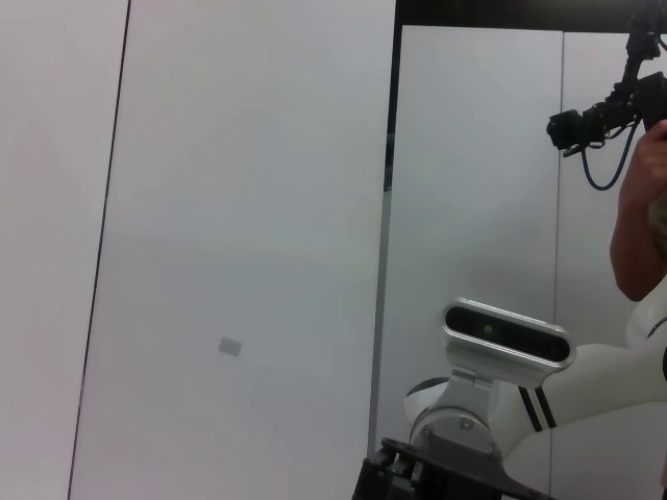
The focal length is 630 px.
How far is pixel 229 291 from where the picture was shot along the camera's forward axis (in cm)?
83.3

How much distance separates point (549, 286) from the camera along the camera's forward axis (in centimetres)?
130.8

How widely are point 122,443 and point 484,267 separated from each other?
2.646 feet

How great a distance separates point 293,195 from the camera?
2.779ft

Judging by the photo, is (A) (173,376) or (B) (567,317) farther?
(B) (567,317)

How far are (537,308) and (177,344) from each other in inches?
30.85

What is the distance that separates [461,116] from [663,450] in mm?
787

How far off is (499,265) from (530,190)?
17.6cm

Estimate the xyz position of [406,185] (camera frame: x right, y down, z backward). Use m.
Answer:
(0.173, -0.145, -1.368)

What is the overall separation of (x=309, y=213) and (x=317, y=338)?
0.545 feet

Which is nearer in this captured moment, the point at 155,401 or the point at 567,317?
the point at 155,401

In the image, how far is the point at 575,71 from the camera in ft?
4.605

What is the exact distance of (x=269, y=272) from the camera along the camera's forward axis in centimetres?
83.6

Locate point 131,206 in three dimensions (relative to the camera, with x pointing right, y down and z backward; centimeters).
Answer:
(-25.6, -6.1, -84.0)

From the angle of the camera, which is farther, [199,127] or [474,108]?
[474,108]

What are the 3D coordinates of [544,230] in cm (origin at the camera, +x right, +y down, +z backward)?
(45.4, -4.6, -133.0)

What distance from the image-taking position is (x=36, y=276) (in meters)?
0.725

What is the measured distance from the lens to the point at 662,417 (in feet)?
4.115

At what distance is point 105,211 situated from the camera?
84.0 cm

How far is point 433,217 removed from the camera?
1349 millimetres

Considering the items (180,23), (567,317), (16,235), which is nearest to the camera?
(16,235)

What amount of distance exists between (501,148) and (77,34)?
907mm

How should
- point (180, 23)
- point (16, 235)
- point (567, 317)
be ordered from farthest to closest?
point (567, 317), point (180, 23), point (16, 235)
